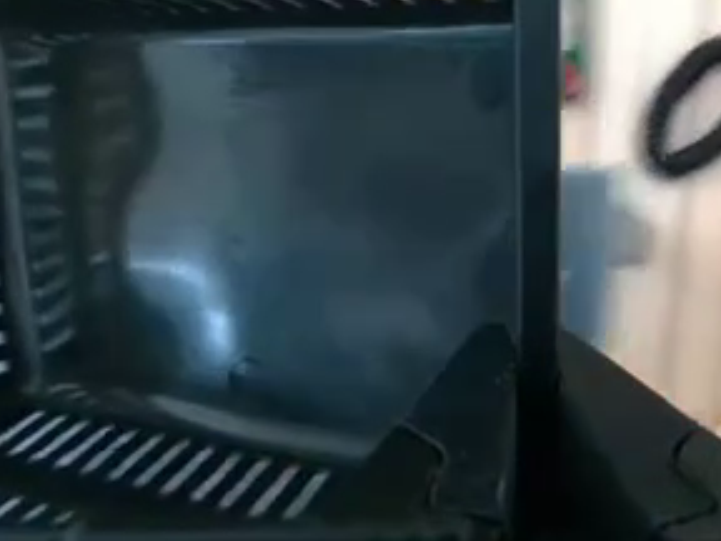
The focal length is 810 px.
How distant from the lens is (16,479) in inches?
7.47

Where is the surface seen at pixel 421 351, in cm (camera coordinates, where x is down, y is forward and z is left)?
(1.7, 17.5, -1.4)

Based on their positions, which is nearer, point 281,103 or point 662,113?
point 281,103

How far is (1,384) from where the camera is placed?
217 mm

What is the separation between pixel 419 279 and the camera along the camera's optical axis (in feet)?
0.56

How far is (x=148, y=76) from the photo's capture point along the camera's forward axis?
0.19 metres

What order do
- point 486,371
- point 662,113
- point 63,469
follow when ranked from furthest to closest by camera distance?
point 662,113 → point 63,469 → point 486,371

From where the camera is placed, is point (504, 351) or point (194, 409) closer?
point (504, 351)

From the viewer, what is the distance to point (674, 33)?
0.29 m

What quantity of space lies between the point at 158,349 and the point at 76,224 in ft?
0.12

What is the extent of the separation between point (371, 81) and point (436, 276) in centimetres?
4.3

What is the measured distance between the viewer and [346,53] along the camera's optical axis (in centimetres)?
17.1

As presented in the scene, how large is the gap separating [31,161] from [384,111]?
0.10 meters

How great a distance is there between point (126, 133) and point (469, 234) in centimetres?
8.9

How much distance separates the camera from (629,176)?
293 mm

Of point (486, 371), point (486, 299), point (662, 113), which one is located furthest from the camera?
point (662, 113)

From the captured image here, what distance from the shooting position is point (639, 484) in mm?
63

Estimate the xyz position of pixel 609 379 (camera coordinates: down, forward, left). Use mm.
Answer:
(12, 84, -27)

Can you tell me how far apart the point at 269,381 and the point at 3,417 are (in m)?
0.07

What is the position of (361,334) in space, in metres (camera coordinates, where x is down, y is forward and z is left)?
(0.014, 0.181, -0.001)

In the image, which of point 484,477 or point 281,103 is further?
point 281,103

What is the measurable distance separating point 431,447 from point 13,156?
6.95 inches

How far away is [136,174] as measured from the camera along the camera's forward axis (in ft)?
0.66
